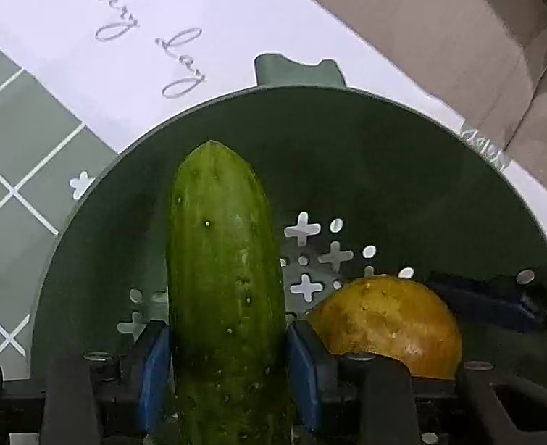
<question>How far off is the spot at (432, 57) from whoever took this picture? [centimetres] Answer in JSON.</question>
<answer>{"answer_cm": 33}</answer>
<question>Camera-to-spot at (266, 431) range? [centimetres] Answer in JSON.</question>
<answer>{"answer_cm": 14}</answer>
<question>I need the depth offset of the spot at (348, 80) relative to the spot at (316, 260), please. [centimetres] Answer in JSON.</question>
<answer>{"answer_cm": 5}</answer>
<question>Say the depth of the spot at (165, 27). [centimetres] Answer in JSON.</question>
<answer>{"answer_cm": 28}</answer>
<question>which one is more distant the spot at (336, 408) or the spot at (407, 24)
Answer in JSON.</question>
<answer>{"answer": "spot at (407, 24)"}</answer>
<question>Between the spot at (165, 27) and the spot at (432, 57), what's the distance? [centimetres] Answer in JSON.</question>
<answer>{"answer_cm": 17}</answer>
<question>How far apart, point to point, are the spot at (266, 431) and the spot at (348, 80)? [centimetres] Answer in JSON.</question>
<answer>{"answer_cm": 21}</answer>
